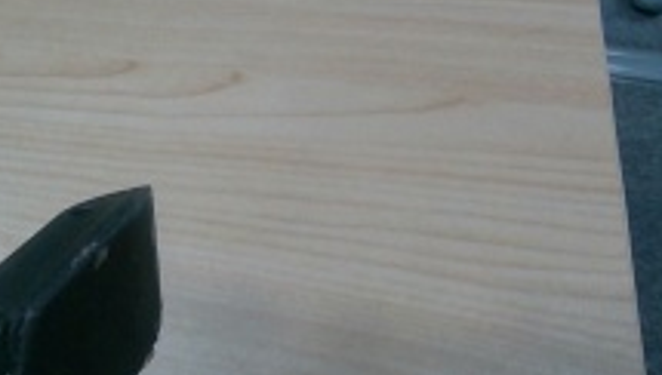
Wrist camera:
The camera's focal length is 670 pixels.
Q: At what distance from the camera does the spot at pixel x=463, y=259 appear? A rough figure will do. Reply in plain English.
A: The range from the camera to the spot at pixel x=463, y=259 is 15 centimetres.
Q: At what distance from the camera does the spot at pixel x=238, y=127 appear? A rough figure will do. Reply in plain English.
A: The range from the camera to the spot at pixel x=238, y=127 is 19 centimetres.
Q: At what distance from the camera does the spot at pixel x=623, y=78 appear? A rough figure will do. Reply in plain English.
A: The range from the camera to the spot at pixel x=623, y=78 is 126 centimetres.
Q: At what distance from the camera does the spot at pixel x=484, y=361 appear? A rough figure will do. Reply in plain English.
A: The range from the camera to the spot at pixel x=484, y=361 is 14 centimetres.
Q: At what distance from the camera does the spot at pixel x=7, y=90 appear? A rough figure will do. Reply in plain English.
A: The range from the camera to the spot at pixel x=7, y=90 is 20 centimetres.
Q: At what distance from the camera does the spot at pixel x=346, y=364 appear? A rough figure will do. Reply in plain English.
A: The range from the camera to the spot at pixel x=346, y=364 is 14 centimetres.
